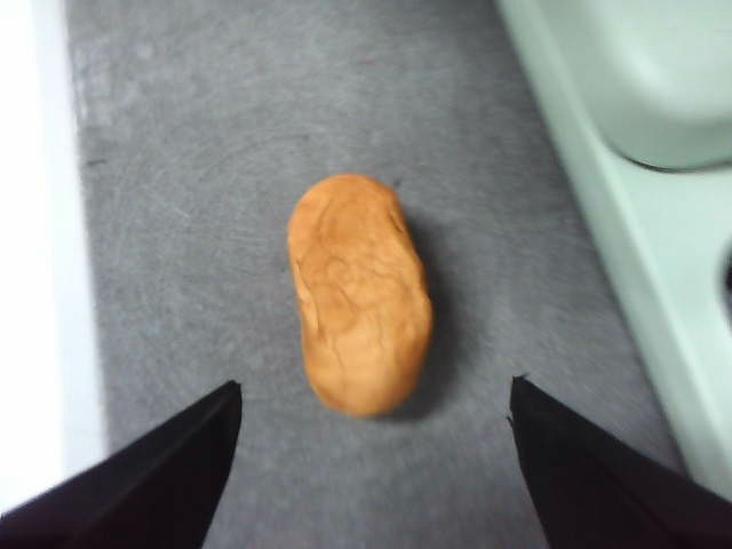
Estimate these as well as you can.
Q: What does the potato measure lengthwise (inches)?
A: 3.5 inches or so.
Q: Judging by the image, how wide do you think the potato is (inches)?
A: Probably around 1.8 inches.
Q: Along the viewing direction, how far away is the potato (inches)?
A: 7.1 inches, roughly.
